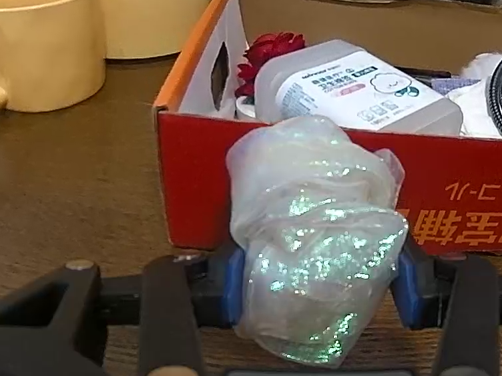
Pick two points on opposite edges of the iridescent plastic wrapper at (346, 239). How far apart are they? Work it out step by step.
Real span ≈ 4.1 cm
Opposite edges: (239, 245), (405, 236)
Span in pixels = √((405 − 239)² + (245 − 236)²) = 166 px
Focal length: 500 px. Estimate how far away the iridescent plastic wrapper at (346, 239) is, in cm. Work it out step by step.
Depth = focal length × real span / span in pixels = 500 × 4.1 / 166 = 12.3 cm
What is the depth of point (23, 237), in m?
0.20
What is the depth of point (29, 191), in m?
0.23
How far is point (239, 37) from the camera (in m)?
0.37
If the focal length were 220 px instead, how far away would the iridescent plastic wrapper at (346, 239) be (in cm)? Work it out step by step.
Depth = focal length × real span / span in pixels = 220 × 4.1 / 166 = 5.4 cm
